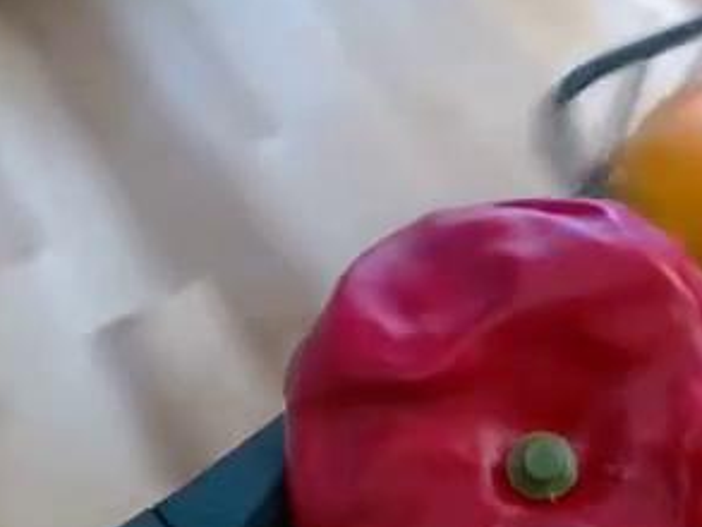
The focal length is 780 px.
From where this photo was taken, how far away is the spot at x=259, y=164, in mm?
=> 328 mm
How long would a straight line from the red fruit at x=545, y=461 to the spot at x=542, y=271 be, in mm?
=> 20 mm
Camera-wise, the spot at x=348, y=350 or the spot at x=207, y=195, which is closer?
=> the spot at x=348, y=350
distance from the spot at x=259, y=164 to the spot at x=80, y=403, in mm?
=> 117 mm
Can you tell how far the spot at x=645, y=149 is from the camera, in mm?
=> 178 mm
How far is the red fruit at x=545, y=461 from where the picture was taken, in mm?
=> 72 mm
